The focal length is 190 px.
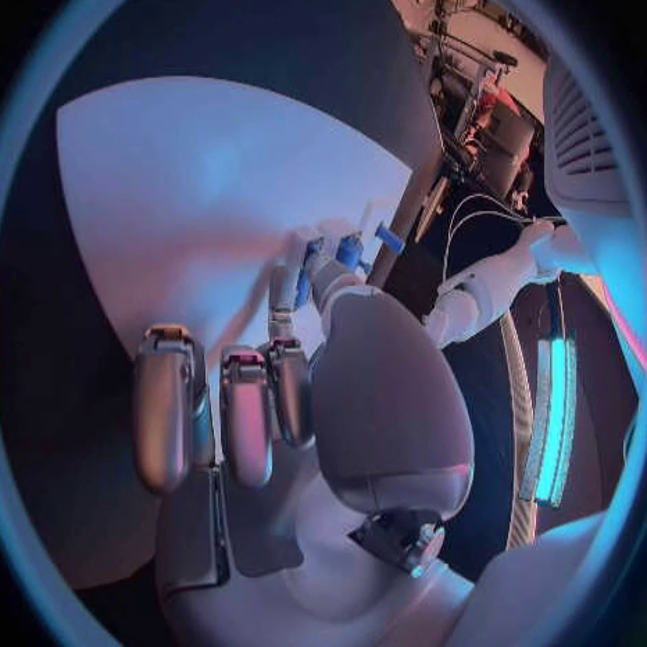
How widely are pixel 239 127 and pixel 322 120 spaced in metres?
0.06

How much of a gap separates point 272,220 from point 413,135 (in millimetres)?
255

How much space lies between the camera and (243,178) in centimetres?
7.4

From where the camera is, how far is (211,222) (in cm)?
7.3

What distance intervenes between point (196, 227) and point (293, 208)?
0.06 meters

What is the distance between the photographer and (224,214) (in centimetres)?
7.6

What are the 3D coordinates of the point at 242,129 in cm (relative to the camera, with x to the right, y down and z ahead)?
(-3.4, -6.7, 6.0)

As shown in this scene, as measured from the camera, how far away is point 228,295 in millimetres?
106

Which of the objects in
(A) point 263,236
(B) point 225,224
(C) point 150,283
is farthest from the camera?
(A) point 263,236

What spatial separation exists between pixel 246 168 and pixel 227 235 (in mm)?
28

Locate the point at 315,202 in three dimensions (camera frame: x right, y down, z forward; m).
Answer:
(-0.005, -0.071, 0.127)

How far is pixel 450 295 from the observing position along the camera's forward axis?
332 millimetres

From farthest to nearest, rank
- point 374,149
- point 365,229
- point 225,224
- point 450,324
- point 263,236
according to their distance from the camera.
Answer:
point 450,324 → point 365,229 → point 374,149 → point 263,236 → point 225,224

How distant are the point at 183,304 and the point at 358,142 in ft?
0.52

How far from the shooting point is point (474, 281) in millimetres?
325

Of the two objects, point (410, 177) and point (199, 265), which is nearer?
point (199, 265)

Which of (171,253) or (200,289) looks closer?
(171,253)

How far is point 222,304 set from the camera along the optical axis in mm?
105

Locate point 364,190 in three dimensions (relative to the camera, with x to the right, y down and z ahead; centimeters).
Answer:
(4.3, -11.1, 17.5)

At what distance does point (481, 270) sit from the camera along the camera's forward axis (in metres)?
0.32

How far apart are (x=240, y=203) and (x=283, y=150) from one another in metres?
0.03

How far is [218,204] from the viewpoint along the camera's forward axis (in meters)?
0.07

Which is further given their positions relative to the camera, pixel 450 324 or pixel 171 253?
pixel 450 324
